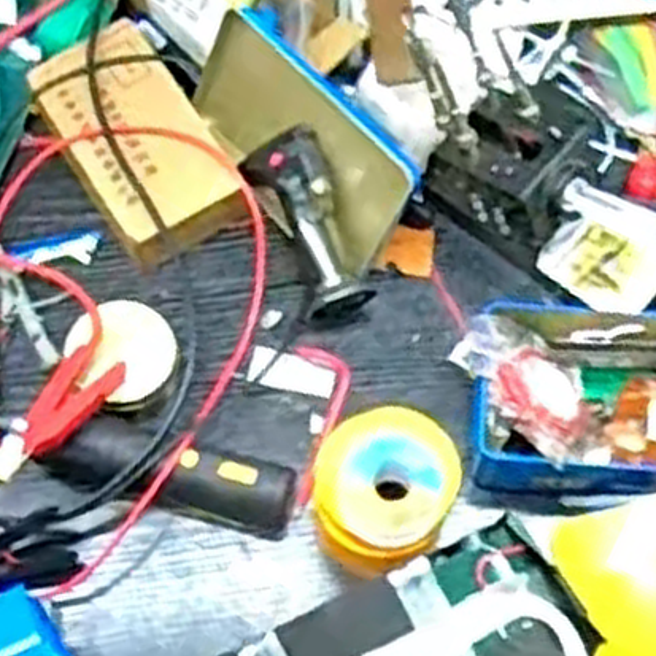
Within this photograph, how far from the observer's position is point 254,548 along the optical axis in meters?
0.73

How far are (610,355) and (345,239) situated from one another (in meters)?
0.18

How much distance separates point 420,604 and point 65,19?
0.47 meters

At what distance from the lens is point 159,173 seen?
796 millimetres

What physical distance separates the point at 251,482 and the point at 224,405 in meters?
0.06

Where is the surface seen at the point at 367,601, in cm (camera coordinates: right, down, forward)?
(2.0, 13.6, 61.2)

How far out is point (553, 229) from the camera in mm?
779

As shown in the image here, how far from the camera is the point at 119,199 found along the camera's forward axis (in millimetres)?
786

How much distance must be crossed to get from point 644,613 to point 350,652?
201mm

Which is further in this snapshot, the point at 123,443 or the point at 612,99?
the point at 612,99

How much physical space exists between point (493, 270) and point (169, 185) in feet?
0.72

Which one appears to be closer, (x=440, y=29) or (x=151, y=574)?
(x=151, y=574)

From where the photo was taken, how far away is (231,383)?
2.498ft

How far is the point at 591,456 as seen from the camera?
28.82 inches

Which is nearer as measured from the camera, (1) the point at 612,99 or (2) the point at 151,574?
(2) the point at 151,574

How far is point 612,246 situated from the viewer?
2.599 ft

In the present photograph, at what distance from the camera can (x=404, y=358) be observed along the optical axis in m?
0.78

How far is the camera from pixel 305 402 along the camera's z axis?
76.8 centimetres

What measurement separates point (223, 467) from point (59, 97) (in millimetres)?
276

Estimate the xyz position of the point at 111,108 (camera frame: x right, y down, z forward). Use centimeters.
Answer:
(-14.0, -14.2, 80.6)

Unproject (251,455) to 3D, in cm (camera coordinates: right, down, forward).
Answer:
(-4.6, 7.7, 74.6)
